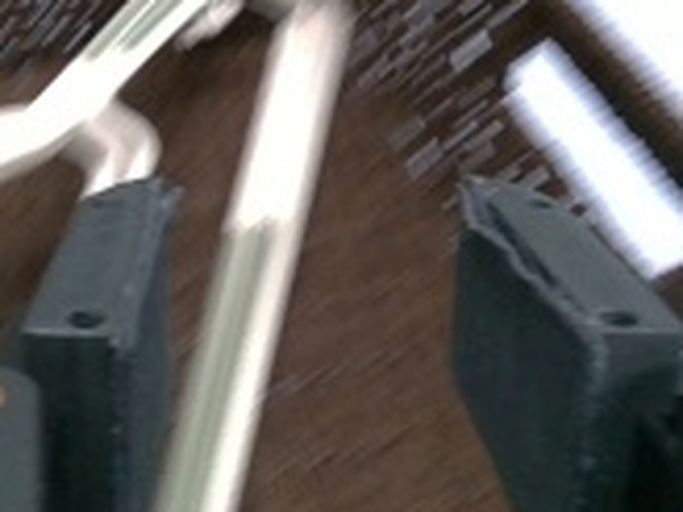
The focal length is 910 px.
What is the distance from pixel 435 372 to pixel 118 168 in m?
0.124

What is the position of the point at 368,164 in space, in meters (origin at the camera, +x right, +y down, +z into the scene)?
(0.010, -0.036, 0.357)

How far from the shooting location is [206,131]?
0.357 m

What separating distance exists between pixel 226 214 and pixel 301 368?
0.068 m

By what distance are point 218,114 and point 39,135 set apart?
99 millimetres

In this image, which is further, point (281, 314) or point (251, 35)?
point (251, 35)

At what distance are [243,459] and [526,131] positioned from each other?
0.438 feet

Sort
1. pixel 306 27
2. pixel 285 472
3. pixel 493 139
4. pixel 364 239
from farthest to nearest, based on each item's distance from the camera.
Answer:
pixel 306 27 → pixel 364 239 → pixel 493 139 → pixel 285 472

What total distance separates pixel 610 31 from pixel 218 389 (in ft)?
0.515

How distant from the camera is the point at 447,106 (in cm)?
32.3

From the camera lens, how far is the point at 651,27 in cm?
43.1

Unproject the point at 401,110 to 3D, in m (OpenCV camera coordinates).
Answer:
(0.022, -0.057, 0.355)

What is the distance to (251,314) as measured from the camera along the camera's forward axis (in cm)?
30.9

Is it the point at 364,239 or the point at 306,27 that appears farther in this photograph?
the point at 306,27

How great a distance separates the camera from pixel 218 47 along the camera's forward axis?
1.266 ft

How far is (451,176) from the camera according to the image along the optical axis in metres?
0.334

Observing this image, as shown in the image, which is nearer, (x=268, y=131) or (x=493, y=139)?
(x=493, y=139)

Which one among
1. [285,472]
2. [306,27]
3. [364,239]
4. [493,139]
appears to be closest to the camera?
[285,472]

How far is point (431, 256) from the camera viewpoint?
33.4 centimetres

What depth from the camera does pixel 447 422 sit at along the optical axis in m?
0.297

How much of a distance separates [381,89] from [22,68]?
0.496 feet

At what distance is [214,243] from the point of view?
1.071ft

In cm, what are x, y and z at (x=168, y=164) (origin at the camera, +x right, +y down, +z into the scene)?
(-6.8, -3.6, 34.5)
